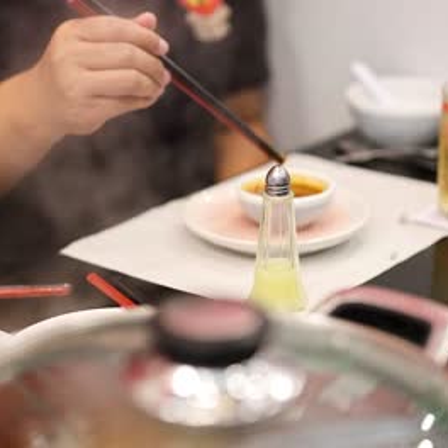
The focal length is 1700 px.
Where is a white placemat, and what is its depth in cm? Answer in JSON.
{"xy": [233, 274], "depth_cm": 150.3}
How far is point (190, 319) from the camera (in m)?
0.988
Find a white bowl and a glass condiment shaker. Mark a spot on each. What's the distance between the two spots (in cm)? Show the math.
White bowl: at (399, 114), depth ≈ 179.3 cm
Glass condiment shaker: at (277, 248), depth ≈ 139.3 cm
Offset in the image plane ≈ 20.0 cm
Depth offset = 179.3 - 139.3 = 40.0 cm
Distance = √(offset in the image plane² + depth offset²) = √(20.0² + 40.0²) = 44.7 cm
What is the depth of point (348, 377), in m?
1.038
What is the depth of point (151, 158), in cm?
197.5
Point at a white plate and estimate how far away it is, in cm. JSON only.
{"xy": [243, 231], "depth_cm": 155.2}
